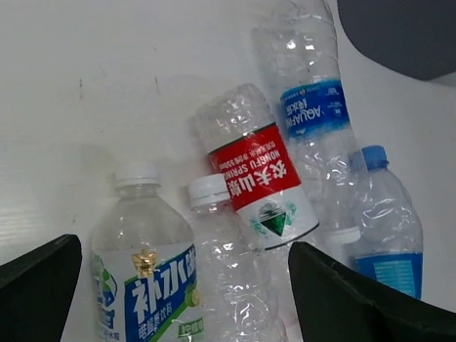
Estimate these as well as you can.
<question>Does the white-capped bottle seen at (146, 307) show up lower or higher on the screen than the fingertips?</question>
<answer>lower</answer>
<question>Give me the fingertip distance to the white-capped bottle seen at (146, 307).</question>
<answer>approximately 4.0 inches</answer>
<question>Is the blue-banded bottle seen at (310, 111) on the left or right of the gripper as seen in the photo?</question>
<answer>right</answer>
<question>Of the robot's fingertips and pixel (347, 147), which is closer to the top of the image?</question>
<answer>pixel (347, 147)</answer>
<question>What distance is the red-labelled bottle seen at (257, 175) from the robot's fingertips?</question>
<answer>approximately 6.4 inches</answer>
